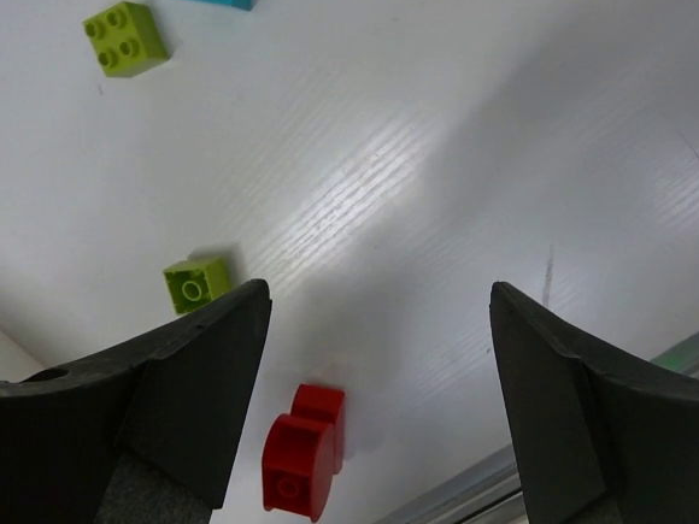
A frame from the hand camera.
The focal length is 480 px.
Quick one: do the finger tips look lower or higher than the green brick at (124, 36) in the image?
lower
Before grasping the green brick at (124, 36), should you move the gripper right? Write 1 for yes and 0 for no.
0
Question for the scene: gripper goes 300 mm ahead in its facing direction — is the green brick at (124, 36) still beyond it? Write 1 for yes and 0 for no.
0
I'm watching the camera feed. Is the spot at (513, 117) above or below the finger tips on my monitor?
above
